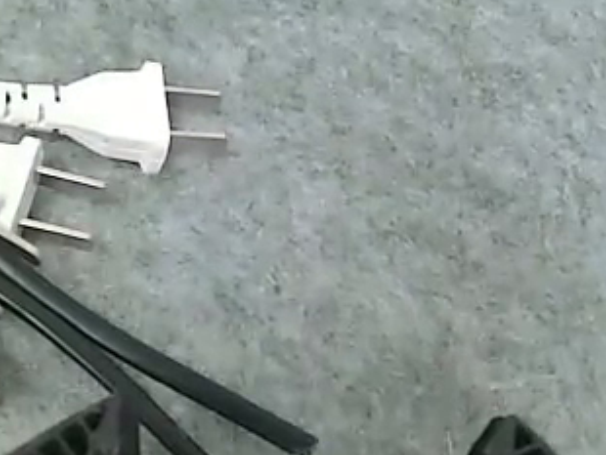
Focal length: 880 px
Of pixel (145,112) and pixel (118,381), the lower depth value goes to pixel (118,381).
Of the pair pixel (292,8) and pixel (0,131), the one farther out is pixel (292,8).
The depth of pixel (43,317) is 16.5 cm.
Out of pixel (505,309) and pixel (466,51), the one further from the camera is pixel (466,51).
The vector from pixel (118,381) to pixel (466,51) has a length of 13.7 cm.
